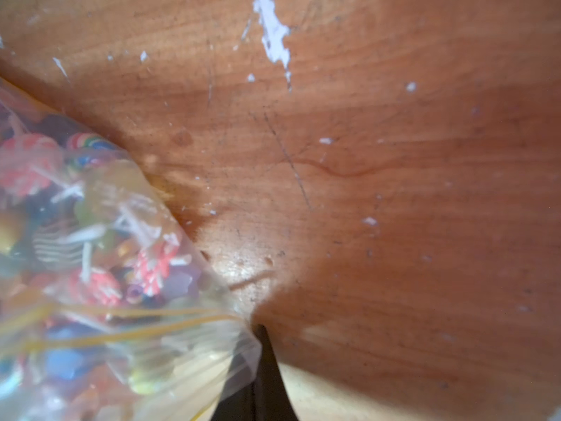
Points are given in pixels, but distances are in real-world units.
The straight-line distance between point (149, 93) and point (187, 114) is 1.9 cm.
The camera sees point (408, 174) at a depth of 7.5 cm.
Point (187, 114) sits 8.5 cm from the camera.
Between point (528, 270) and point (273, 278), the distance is 7.3 cm.
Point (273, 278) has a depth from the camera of 9.1 cm.
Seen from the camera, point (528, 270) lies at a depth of 7.4 cm.
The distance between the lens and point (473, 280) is 7.7 cm.
